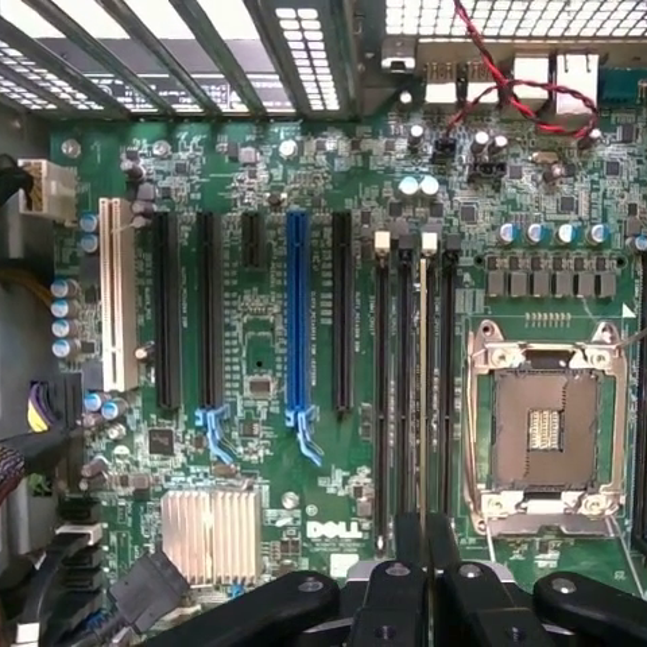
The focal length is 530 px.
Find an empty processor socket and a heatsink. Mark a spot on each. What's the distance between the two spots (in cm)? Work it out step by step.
Empty processor socket: at (545, 429), depth ≈ 25.5 cm
Heatsink: at (210, 533), depth ≈ 25.4 cm
Offset across the image ≈ 16.8 cm
Depth offset = 25.5 − 25.4 = 0.1 cm
Total distance = √(offset across the image² + depth offset²) = √(16.8² + 0.1²) = 16.8 cm
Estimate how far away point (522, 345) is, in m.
0.247
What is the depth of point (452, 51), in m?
0.217
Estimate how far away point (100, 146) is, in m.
0.247
